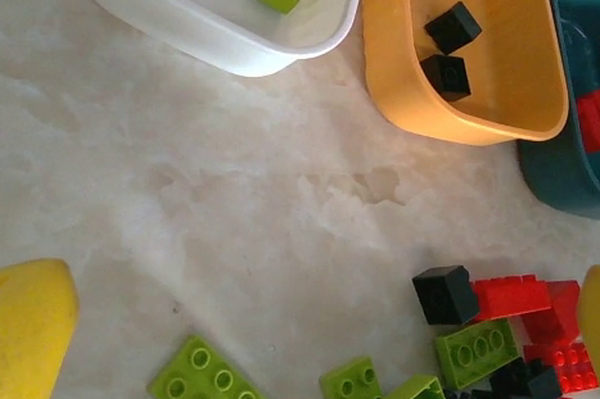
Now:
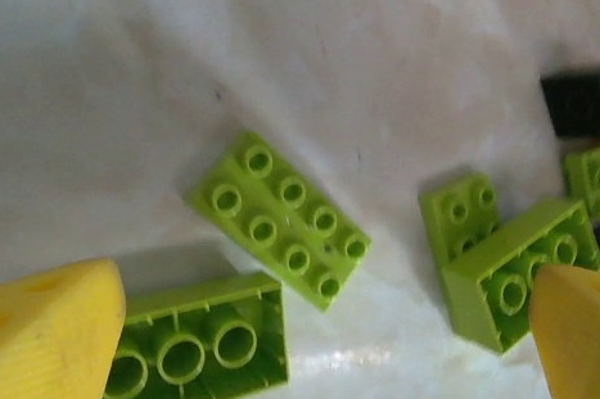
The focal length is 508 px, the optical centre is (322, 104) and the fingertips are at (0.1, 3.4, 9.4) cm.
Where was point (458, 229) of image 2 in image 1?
out of view
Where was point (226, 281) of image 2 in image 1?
out of view
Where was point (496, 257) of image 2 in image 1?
out of view
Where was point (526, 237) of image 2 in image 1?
out of view
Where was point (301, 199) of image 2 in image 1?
[229, 386]
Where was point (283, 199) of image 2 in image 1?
[217, 386]
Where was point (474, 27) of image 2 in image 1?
[359, 244]
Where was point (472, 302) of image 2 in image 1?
out of view
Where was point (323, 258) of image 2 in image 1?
out of view
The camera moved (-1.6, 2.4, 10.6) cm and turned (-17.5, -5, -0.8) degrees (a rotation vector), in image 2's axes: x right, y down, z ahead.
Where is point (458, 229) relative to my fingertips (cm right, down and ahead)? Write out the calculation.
Match in image 1: out of view, so can't triangulate
Depth ≈ 20.4 cm
Right of the camera = (x − centre x) × depth ÷ focal length = (458 − 322) × 20.4 ÷ 508 = 5.5 cm
Down from the camera = (y − centre y) × depth ÷ focal length = (229 − 104) × 20.4 ÷ 508 = 5.0 cm
From the fingertips = (right, down, depth) − fingertips = (5.5, 5.0, 20.4) − (0.1, 3.4, 9.4) = (5.4, 1.6, 11.0) cm
Between the fingers? no
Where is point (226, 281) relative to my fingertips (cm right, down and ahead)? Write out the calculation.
Match in image 1: out of view, so can't triangulate
Depth ≈ 16.5 cm
Right of the camera = (x − centre x) × depth ÷ focal length = (226 − 322) × 16.5 ÷ 508 = -3.1 cm
Down from the camera = (y − centre y) × depth ÷ focal length = (281 − 104) × 16.5 ÷ 508 = 5.7 cm
From the fingertips = (right, down, depth) − fingertips = (-3.1, 5.7, 16.5) − (0.1, 3.4, 9.4) = (-3.2, 2.3, 7.1) cm
Between the fingers? no
